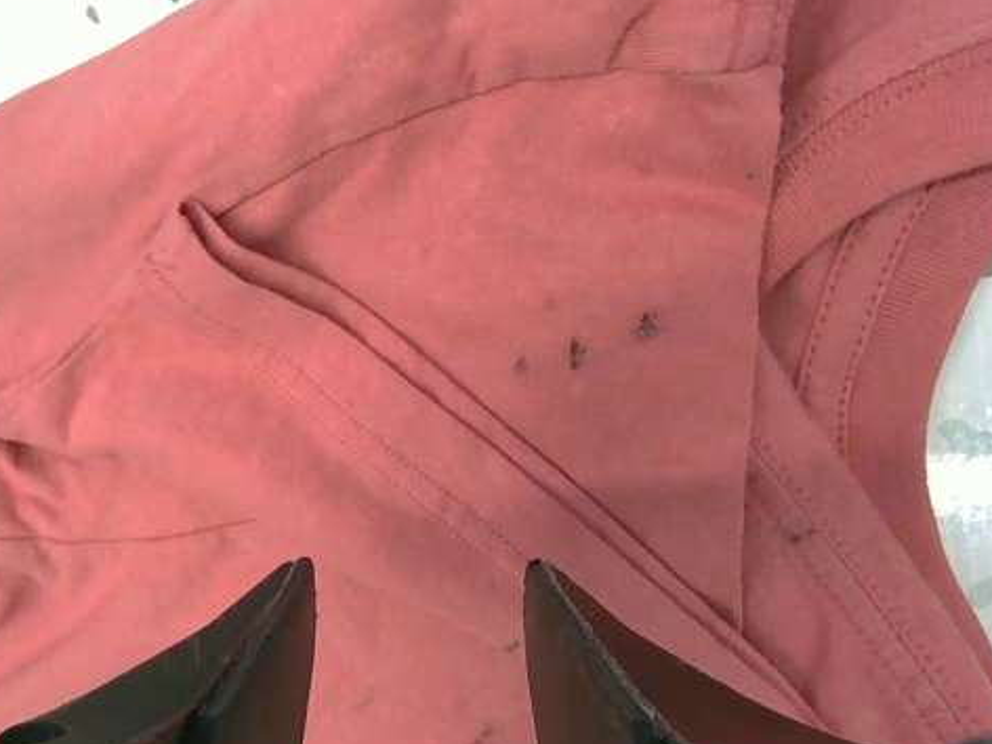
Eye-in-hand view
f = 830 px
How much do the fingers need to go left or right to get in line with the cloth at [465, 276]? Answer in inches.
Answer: 0.4 inches to the right
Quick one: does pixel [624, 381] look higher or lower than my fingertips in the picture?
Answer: higher
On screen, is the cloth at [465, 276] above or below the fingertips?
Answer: above
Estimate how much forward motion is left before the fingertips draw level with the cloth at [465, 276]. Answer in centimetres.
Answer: 6.9 centimetres
